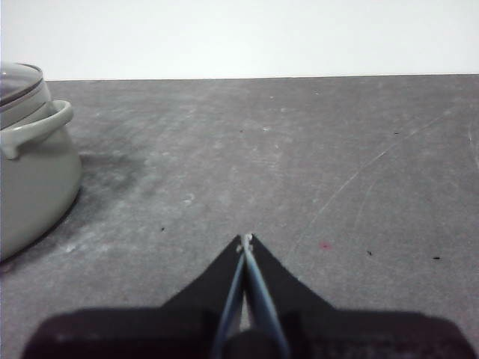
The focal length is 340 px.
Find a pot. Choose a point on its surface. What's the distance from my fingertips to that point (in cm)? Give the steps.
Where the fingertips would meet: at (245, 243), depth ≈ 13.4 cm
Pot: at (34, 172), depth ≈ 30.1 cm
Forward = object depth - fingertip depth = 30.1 - 13.4 = 16.7 cm
Right of the fingertips ≈ -18.7 cm
Down from the fingertips ≈ -3.1 cm
Total distance = √(forward² + right² + down²) = √(16.7² + (-18.7)² + (-3.1)²) = 25.3 cm
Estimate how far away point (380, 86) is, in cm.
65.2
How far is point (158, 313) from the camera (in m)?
0.06
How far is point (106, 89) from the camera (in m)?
0.77
